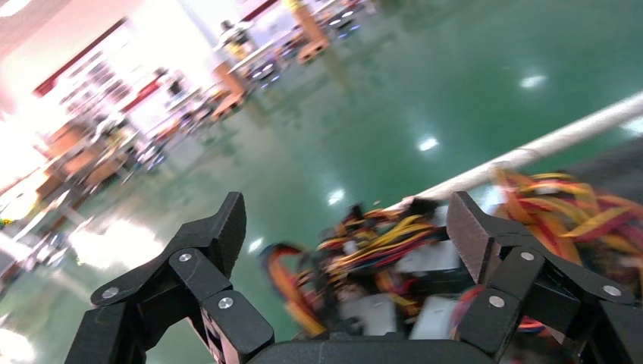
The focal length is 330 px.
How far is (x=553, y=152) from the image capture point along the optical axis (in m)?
0.45

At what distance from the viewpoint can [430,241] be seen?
1.158ft

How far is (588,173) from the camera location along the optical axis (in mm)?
451

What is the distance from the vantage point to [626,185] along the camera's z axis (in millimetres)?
412

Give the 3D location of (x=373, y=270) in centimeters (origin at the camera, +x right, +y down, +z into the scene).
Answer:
(5.3, 9.1, 35.4)

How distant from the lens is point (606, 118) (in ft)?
1.38

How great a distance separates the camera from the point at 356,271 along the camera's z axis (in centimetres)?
35.6

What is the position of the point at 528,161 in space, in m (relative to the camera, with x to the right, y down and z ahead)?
(0.285, -0.034, 0.457)

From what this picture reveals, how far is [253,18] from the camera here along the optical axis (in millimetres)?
5769

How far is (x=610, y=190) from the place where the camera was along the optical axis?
0.42 metres

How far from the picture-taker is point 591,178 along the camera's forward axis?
0.44 metres
